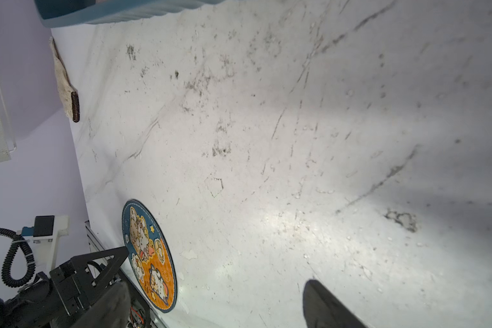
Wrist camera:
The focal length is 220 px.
the storage box near (143, 5) position wrt fingertips	38 millimeters to the left / 110 millimeters up / 72 millimeters forward
